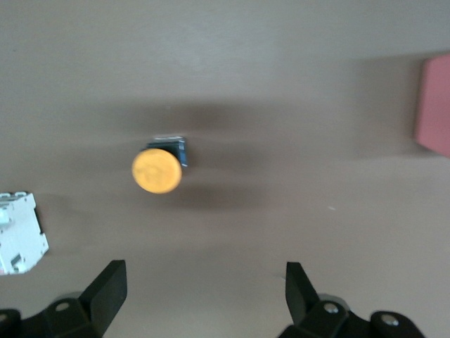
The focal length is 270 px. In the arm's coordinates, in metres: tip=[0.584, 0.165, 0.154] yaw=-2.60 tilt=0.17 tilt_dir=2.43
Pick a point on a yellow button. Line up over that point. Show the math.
Yellow button: at (157, 169)
Where the gripper would land: (208, 183)
Offset right in the picture ~ -0.041 m
Offset up in the picture ~ 0.042 m
Picture right, in the arm's axes = (cos(yaw), sin(yaw)) = (cos(-2.60), sin(-2.60)) = (-0.857, -0.516)
Picture up, in the arm's axes = (-sin(yaw), cos(yaw)) = (0.516, -0.857)
Move = offset right * picture right + offset up * picture up = -0.041 * (-0.857, -0.516) + 0.042 * (0.516, -0.857) = (0.057, -0.015) m
New position = tip + move = (0.584, 0.165) + (0.057, -0.015) = (0.641, 0.150) m
Length of the move = sqrt(0.057**2 + (-0.015)**2) = 0.059 m
Lined up already (within 0.02 m)? 0.059 >= 0.02, so no
